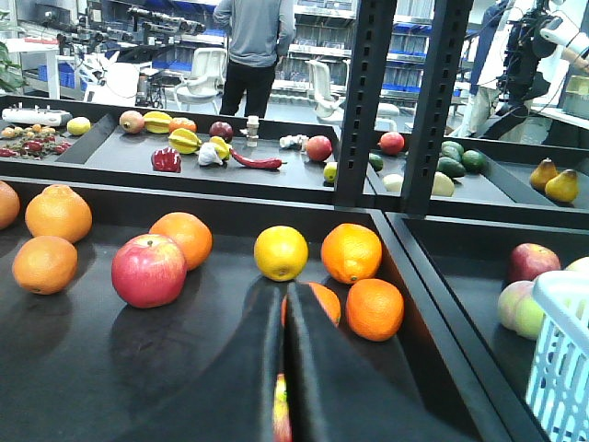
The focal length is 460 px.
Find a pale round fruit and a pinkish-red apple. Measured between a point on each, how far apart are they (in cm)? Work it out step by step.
Pale round fruit: at (281, 249), depth ≈ 66.8 cm
Pinkish-red apple: at (148, 271), depth ≈ 56.7 cm
Gap across the image ≈ 16.4 cm
Depth gap = 66.8 - 56.7 = 10.1 cm
Straight-line distance = √(gap across the image² + depth gap²) = √(16.4² + 10.1²) = 19.3 cm
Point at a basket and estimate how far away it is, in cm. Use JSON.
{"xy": [557, 395], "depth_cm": 42.5}
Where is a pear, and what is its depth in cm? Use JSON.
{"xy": [561, 189], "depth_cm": 120.1}
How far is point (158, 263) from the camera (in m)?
0.575
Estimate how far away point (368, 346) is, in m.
0.574
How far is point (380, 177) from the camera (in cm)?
127.9
